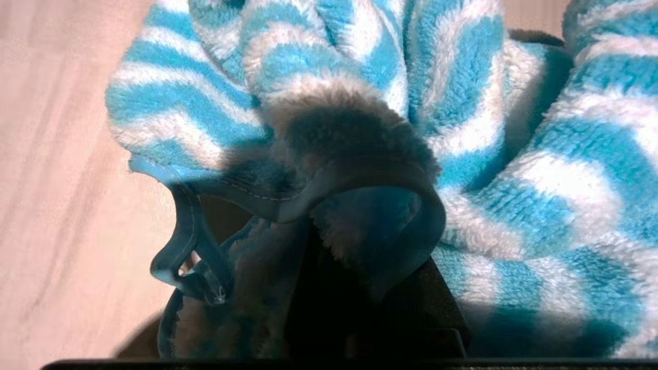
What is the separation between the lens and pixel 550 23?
0.191m

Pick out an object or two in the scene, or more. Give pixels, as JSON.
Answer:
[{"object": "cloth", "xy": [462, 103]}]
